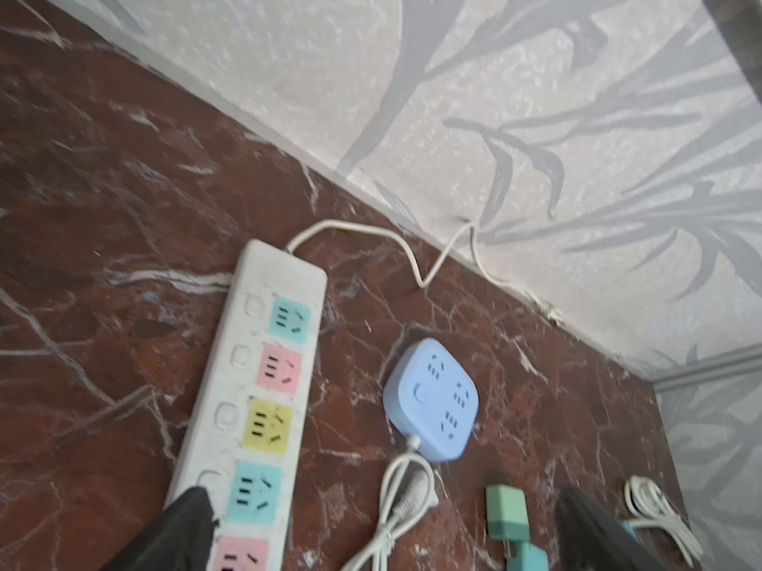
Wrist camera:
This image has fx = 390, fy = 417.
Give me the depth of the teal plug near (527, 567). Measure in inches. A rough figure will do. 16 inches.
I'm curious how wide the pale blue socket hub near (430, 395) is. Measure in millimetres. 106 millimetres.
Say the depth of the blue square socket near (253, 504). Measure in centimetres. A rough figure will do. 27 centimetres.
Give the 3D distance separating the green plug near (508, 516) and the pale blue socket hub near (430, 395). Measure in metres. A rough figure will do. 0.14 metres.
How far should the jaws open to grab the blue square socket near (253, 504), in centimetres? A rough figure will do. 3 centimetres.
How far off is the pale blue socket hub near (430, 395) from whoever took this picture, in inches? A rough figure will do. 16 inches.
